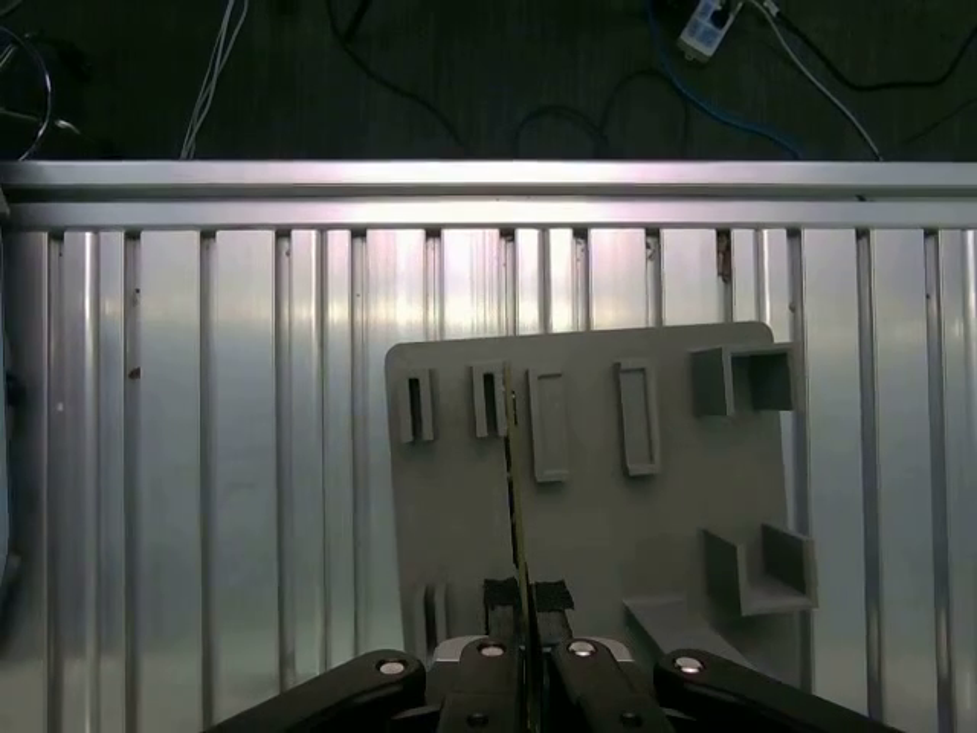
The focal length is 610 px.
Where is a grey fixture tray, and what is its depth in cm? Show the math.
Position in the image: (649, 466)
Edges: (397, 523), (785, 499)
Size in the image = sqrt((785 - 397)^2 + (523 - 499)^2) = 389 px
Actual size ≈ 20.5 cm
Distance from the camera = focal length * actual size / size in the image = 610 * 20.5 / 389 = 32.1 cm
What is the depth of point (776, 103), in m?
1.189
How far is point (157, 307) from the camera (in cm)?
31.7
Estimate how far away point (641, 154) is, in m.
1.172
